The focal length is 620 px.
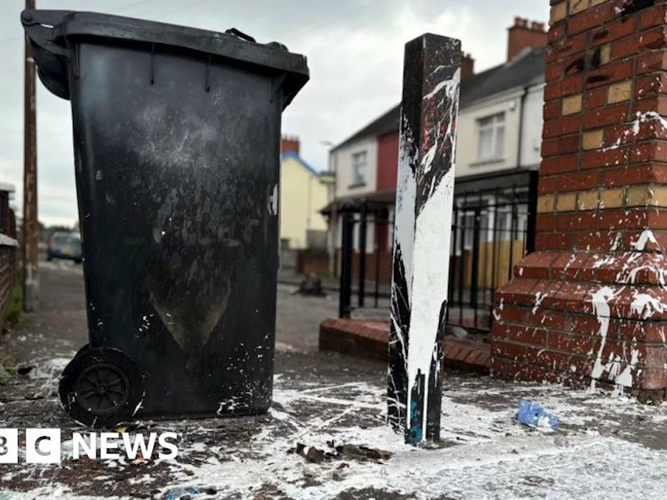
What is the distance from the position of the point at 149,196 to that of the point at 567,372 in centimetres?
210

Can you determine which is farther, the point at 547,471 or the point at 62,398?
the point at 62,398

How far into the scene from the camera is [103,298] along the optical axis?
240 cm

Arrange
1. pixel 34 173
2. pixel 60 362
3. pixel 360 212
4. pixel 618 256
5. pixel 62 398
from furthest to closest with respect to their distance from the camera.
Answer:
1. pixel 34 173
2. pixel 360 212
3. pixel 60 362
4. pixel 618 256
5. pixel 62 398

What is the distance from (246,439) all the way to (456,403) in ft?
3.33

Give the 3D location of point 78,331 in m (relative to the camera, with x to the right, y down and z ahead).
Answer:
(-2.76, 0.89, 6.91)

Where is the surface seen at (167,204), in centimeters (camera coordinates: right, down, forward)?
(-64, -18, 244)

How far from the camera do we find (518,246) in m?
8.95

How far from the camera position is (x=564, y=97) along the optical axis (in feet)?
10.7

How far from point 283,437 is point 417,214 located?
3.11 ft

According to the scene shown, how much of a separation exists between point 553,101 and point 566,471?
2.10 meters

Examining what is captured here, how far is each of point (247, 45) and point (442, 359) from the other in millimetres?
1432

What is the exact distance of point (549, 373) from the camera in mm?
3096

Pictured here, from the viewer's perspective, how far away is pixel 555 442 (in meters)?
2.23

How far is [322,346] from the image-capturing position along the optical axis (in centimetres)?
588

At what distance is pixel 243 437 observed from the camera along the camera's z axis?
2292mm

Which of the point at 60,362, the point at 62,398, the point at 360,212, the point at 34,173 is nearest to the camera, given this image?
the point at 62,398

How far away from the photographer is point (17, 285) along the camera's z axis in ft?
38.1

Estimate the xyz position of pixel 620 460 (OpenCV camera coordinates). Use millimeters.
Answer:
(968, 712, 2056)

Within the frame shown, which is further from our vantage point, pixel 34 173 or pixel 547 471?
pixel 34 173

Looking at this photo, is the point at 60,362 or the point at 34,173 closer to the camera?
the point at 60,362

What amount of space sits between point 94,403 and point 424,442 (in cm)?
123

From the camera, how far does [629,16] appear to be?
289cm
